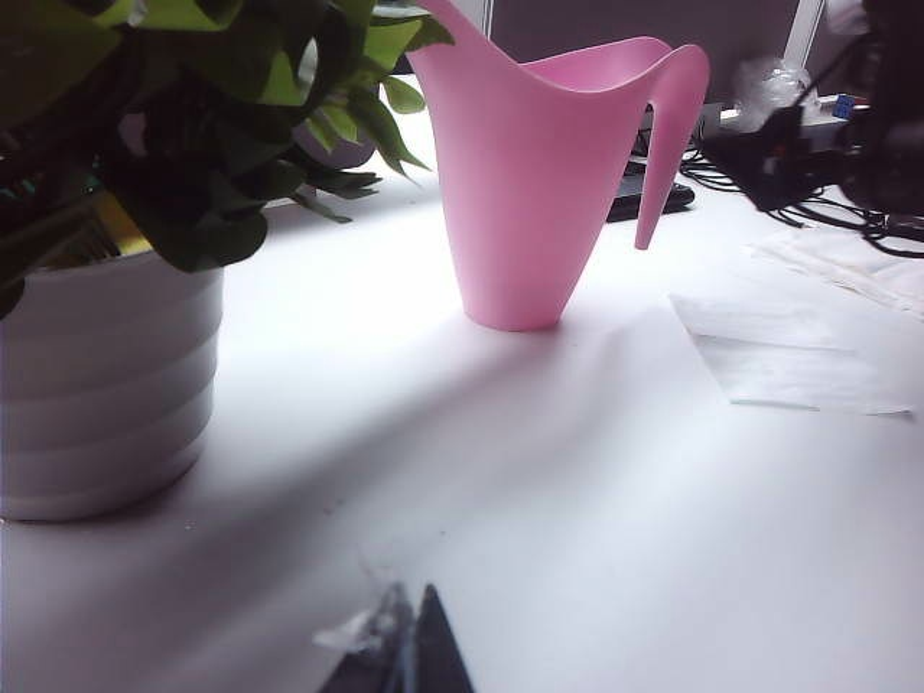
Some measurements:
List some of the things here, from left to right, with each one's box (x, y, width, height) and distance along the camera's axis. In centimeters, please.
white plant pot: [0, 253, 222, 268], 26.2 cm
green leafy plant: [0, 0, 452, 316], 17.9 cm
pink watering can: [410, 0, 299, 331], 40.3 cm
black electronic device: [606, 162, 88, 60], 81.0 cm
white paper tissue: [670, 296, 241, 118], 51.6 cm
white paper tissue: [751, 227, 173, 92], 73.9 cm

